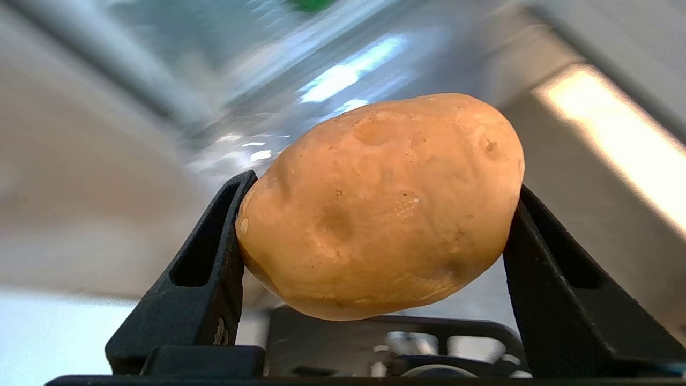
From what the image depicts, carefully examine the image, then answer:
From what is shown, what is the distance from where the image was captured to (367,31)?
1.802ft

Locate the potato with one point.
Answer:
[380, 206]

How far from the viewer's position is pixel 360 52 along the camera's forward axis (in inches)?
21.85

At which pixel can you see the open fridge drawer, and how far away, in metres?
[322, 75], 0.572 metres
